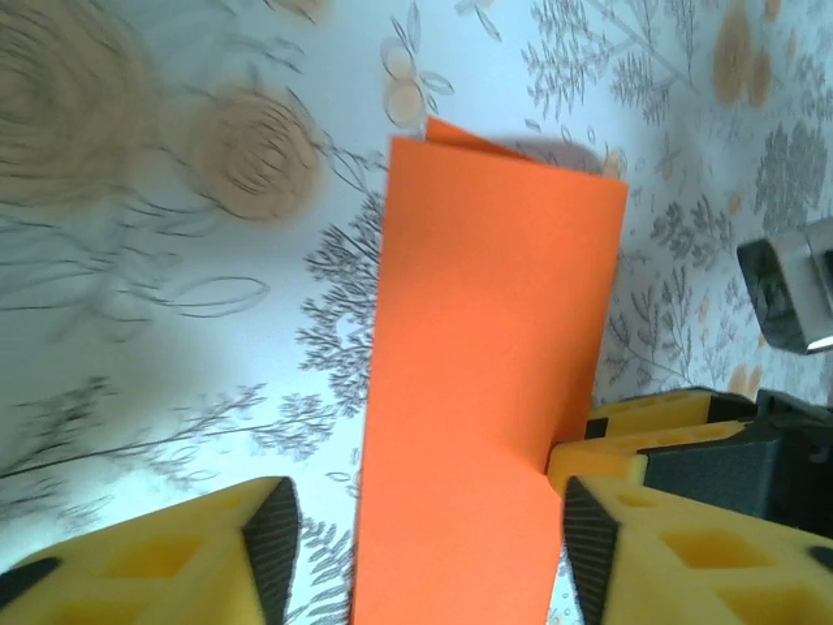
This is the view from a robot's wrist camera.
Q: What side-to-side motion aligns the claw with the paper at pixel (488,391)?
A: Looks like 2.0 centimeters to the right.
Q: Robot, how far forward along the gripper's pointing direction is the paper at pixel (488,391) from your fingertips?
A: About 6.7 centimeters, forward only.
